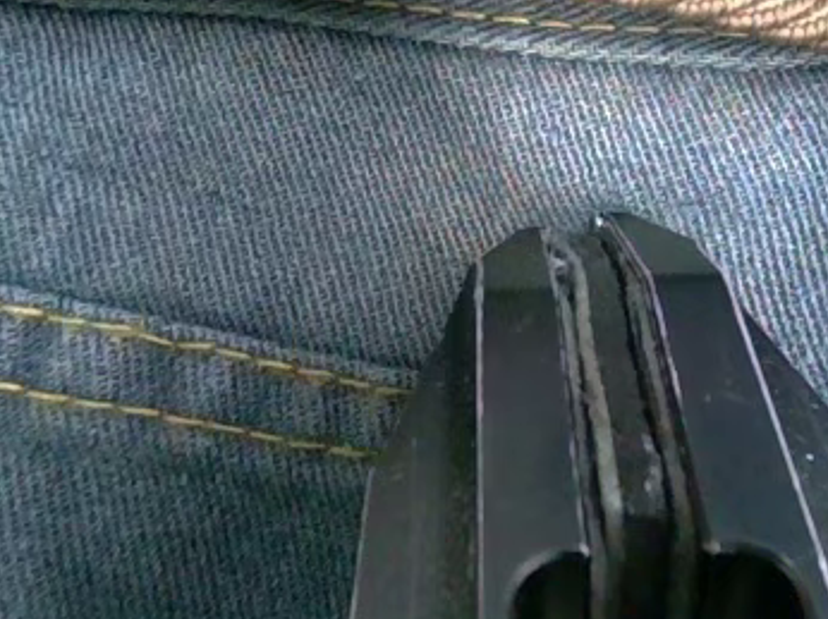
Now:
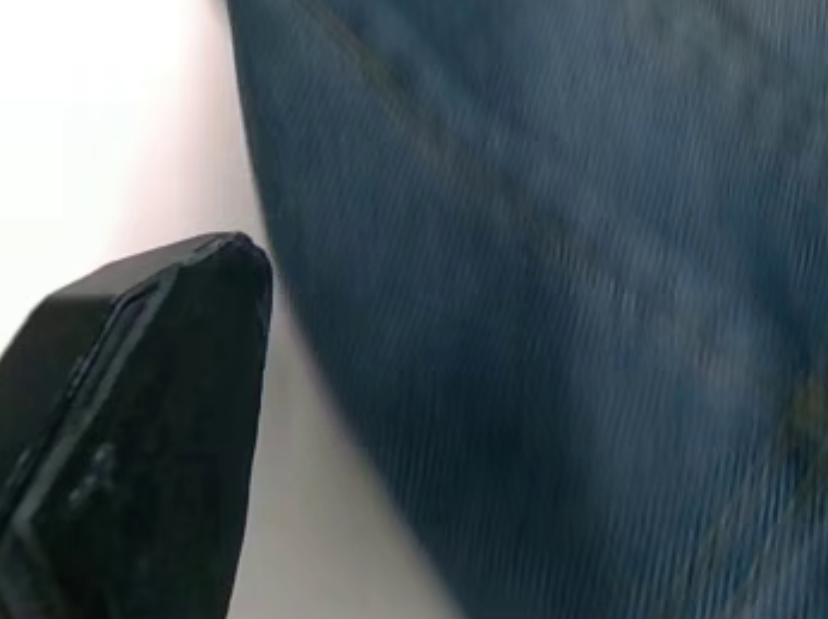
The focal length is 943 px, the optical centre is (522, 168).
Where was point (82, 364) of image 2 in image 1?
on the gripper
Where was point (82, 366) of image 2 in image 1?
on the gripper
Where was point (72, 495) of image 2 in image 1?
on the gripper
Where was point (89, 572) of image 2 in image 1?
on the gripper
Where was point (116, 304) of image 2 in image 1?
on the gripper
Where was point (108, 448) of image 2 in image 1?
on the gripper
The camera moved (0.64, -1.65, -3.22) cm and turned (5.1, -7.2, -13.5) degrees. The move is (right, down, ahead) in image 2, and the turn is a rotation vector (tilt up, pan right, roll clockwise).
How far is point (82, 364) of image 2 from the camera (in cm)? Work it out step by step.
Same point in image 1: it moves with the camera, so can't triangulate
Depth by eye ≈ 6.6 cm
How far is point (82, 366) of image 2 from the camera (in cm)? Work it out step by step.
Same point in image 1: it moves with the camera, so can't triangulate
Depth by eye ≈ 6.5 cm
